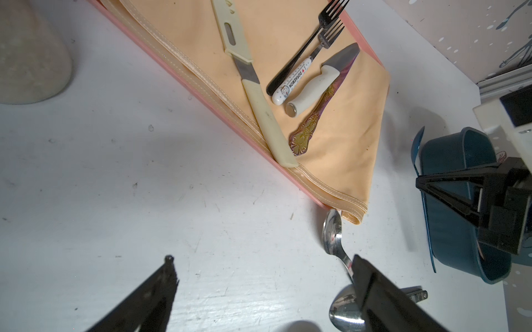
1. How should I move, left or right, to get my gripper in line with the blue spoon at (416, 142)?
Easy: right.
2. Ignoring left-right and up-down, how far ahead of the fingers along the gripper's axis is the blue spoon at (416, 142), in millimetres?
Approximately 282 mm.
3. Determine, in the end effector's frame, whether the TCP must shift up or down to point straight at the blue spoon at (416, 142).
It's down in the gripper's frame.
